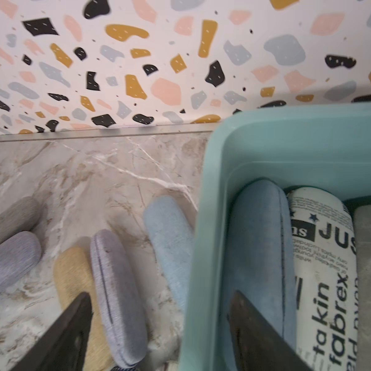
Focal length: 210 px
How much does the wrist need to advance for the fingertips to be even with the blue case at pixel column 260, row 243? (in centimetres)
7
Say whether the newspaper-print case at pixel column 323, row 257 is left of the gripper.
No.
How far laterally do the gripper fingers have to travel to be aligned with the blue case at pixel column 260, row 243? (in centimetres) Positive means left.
-8
